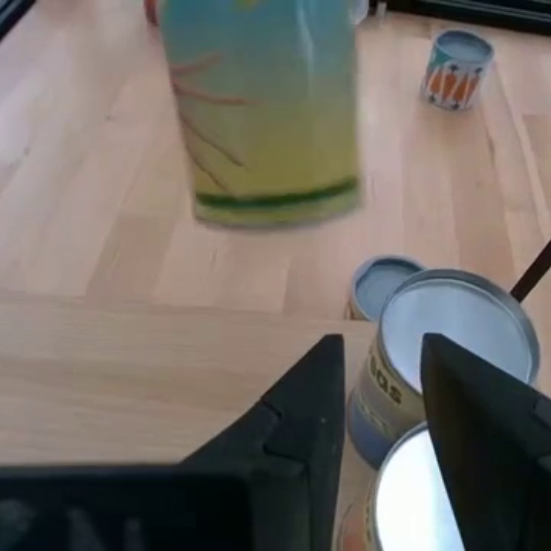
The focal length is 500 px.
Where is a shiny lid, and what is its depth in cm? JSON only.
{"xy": [450, 303], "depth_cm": 21.9}
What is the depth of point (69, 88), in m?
0.482
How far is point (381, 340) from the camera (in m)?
0.204
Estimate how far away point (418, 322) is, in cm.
21.1
